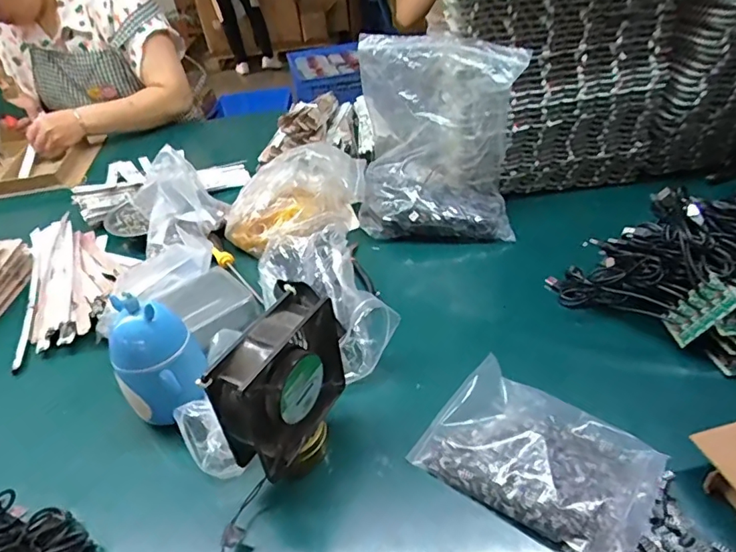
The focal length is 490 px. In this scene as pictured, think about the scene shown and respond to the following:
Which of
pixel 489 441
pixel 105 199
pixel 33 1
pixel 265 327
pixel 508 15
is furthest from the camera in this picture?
pixel 33 1

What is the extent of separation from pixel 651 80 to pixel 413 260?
43.9 centimetres

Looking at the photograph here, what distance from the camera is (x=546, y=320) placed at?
0.59m

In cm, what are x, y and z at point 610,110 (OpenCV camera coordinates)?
(37.3, -25.5, 75.8)

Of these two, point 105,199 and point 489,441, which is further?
point 105,199

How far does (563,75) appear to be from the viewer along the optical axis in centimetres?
73.6

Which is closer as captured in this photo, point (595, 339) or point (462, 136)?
point (595, 339)

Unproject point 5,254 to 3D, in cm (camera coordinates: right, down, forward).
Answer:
(-54.8, -3.2, 74.4)

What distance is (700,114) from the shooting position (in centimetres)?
75.1

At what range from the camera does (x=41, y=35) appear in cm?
117.4

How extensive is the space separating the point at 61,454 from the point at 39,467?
0.02 metres

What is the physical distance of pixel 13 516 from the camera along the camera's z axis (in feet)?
1.35

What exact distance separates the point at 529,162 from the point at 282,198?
399 millimetres

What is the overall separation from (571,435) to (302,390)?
24.8 cm

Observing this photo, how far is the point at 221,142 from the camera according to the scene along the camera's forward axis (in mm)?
1265

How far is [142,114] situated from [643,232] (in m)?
1.13

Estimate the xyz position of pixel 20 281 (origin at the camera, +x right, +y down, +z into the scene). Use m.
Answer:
(-0.539, 0.008, 0.765)

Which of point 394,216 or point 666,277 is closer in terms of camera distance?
point 666,277

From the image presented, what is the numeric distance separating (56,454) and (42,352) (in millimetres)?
166

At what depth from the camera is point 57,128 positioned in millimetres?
1088

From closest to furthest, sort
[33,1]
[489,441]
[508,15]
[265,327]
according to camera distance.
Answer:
[265,327] → [489,441] → [508,15] → [33,1]

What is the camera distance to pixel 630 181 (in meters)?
0.84

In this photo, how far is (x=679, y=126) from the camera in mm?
771
